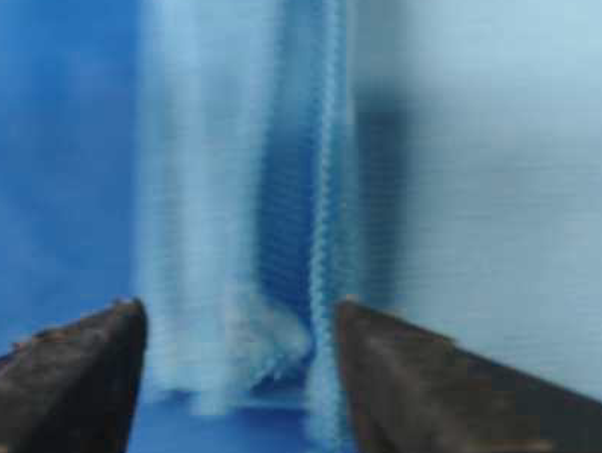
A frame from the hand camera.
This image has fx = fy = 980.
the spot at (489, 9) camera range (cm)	22.0
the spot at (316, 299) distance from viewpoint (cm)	20.2
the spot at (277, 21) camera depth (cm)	21.6
